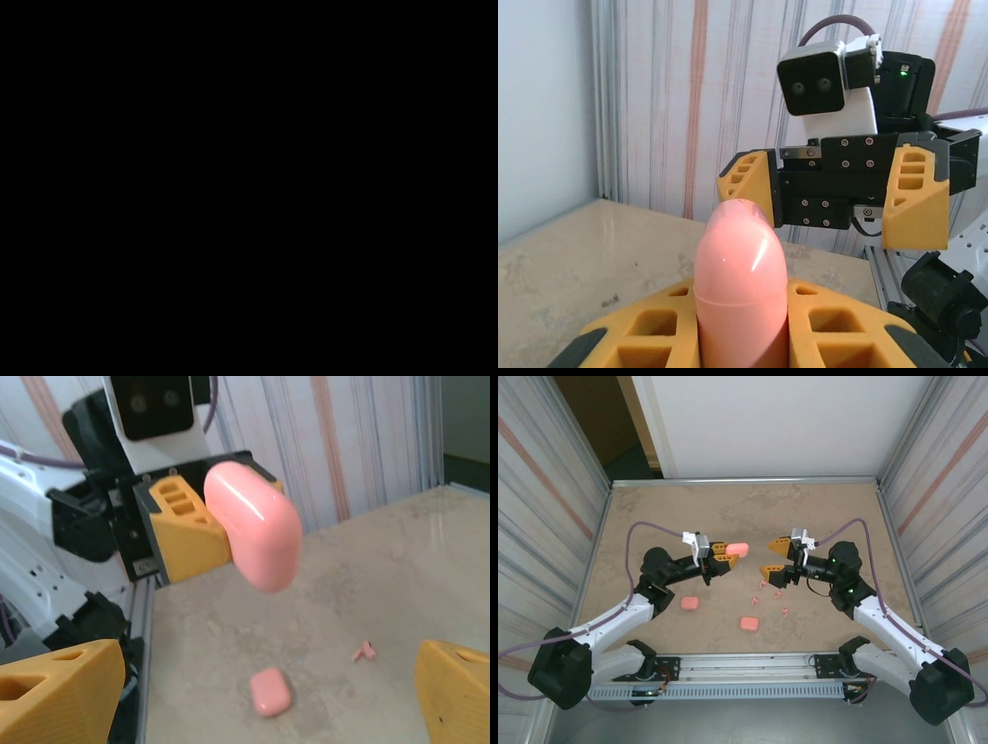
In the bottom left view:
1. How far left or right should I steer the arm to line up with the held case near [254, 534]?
0.5 cm to the left
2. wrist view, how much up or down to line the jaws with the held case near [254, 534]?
1.5 cm up
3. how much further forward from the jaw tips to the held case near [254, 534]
About 4.4 cm
